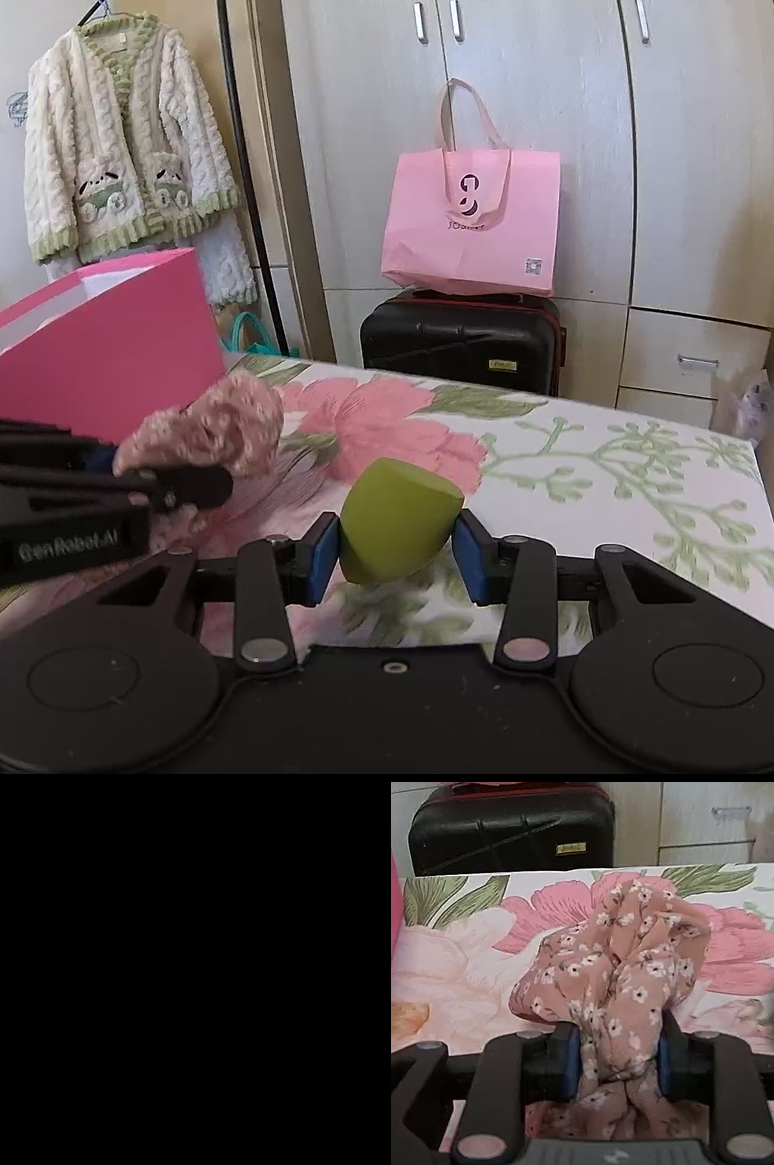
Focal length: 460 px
Question: By what amount is the point at (698, 818) deeper than the pink floral cloth seen at (621, 958)? No need to be exact.
Answer: approximately 851 mm

Question: By what amount is the point at (412, 1013) deeper than the point at (592, 992)? No need to be exact.
Answer: approximately 89 mm

Question: By what amount is the point at (420, 988) deeper than the point at (590, 940)? No need to be exact.
Answer: approximately 85 mm

